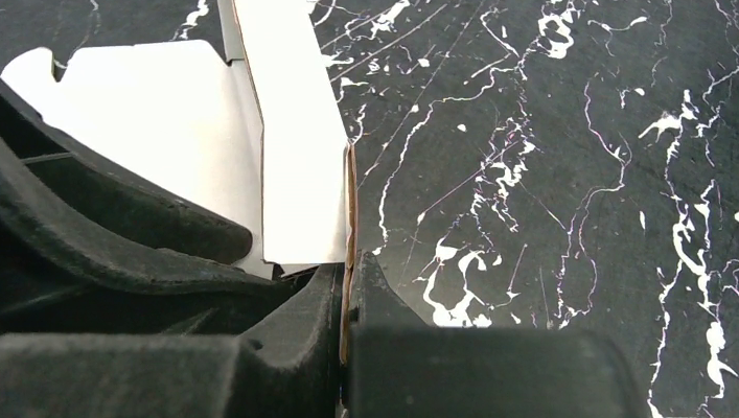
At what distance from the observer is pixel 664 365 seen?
19.0 centimetres

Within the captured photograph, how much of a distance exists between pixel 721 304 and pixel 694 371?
0.040 m

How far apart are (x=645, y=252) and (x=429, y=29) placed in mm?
171

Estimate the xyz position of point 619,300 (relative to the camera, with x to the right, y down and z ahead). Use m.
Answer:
(0.113, 0.041, 0.202)

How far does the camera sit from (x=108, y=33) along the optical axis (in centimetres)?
23.5

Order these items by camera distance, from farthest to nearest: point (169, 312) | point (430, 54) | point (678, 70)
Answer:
point (678, 70) > point (430, 54) > point (169, 312)

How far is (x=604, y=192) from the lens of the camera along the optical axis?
231 millimetres

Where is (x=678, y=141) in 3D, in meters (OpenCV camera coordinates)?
(0.179, -0.039, 0.258)

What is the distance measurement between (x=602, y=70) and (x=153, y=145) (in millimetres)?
260

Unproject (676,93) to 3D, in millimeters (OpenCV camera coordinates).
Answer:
(192, -72, 278)

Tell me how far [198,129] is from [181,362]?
19.6cm

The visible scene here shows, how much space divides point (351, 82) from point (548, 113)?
0.111 m

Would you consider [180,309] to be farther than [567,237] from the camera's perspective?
No

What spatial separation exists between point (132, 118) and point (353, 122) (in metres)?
0.104

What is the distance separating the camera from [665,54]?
29.5cm

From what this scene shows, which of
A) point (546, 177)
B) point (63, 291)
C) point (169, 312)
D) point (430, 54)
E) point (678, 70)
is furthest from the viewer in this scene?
point (678, 70)

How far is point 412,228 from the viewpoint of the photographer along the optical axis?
0.672 ft

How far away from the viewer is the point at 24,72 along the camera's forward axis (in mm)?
214

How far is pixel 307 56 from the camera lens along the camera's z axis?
5.18 inches

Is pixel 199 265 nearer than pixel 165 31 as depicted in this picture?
Yes

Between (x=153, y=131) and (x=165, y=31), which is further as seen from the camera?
(x=165, y=31)

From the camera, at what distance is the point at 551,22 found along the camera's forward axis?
294 mm

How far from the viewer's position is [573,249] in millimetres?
212
